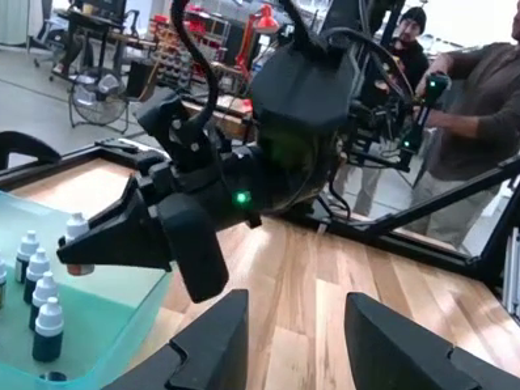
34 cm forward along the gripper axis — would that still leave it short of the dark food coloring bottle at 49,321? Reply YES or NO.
NO
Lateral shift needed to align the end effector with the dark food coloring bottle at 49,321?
6.5 in left.
